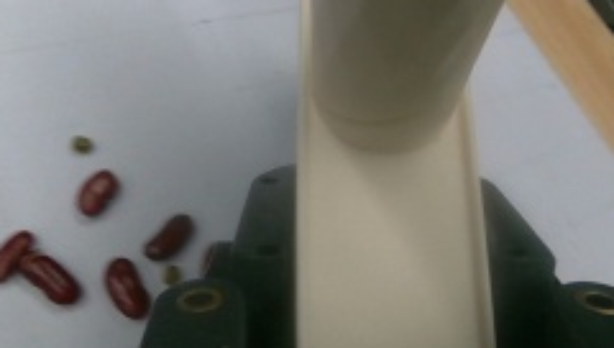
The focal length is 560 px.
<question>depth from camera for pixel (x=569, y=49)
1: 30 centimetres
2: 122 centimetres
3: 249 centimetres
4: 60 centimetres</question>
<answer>1: 30 centimetres</answer>
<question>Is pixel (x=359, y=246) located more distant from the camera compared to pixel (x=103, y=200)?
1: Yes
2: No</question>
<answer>2: No</answer>
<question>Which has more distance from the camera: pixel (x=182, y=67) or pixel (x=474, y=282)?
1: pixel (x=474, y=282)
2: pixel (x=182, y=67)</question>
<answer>2: pixel (x=182, y=67)</answer>
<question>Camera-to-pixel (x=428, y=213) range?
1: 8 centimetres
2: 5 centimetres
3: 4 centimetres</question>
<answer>1: 8 centimetres</answer>
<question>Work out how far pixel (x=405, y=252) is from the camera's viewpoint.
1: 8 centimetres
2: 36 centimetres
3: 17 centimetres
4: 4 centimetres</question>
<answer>1: 8 centimetres</answer>
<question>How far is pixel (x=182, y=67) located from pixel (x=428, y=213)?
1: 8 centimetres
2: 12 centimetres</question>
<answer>2: 12 centimetres</answer>
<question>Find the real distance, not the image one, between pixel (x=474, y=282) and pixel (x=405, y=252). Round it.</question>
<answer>1 centimetre.</answer>
